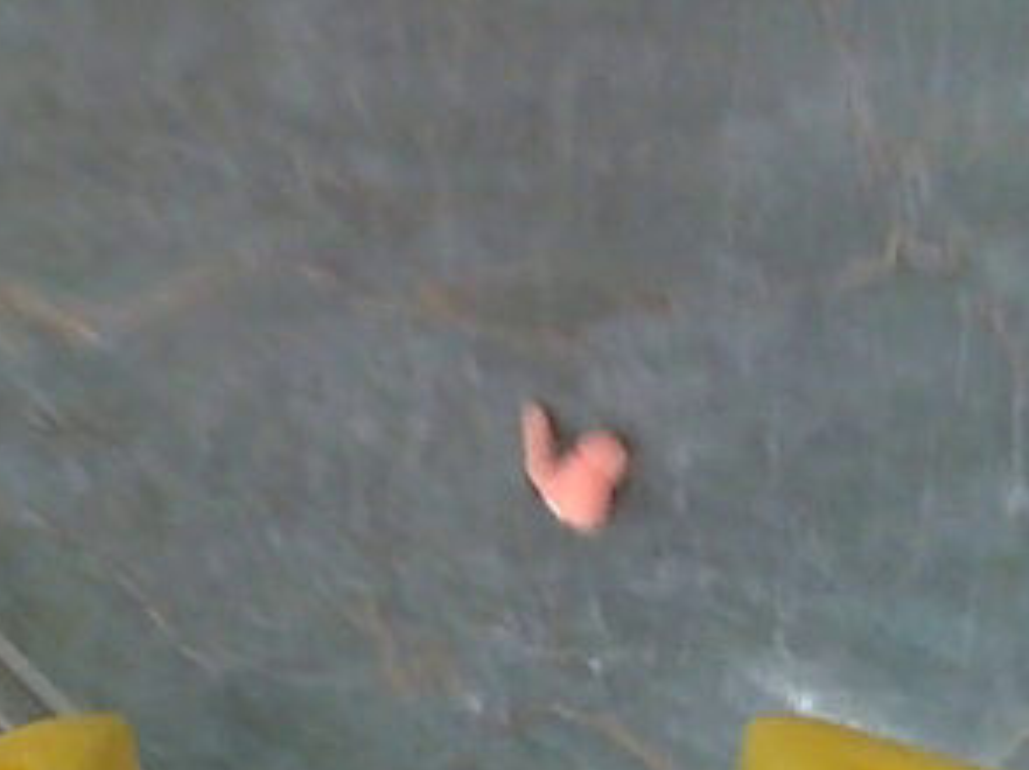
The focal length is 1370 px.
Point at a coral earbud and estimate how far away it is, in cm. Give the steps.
Pixel: (579, 467)
Edge pixels: (524, 453), (619, 490)
Apparent size = √((619 - 524)² + (490 - 453)²) = 102 px
True size ≈ 2.4 cm
Depth = focal length · true size / apparent size = 1370 · 2.4 / 102 = 32.2 cm
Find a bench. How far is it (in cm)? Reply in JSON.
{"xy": [355, 1], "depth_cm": 37.2}
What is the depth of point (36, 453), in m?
0.474
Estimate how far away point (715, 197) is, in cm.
30.0
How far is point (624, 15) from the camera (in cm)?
31.5
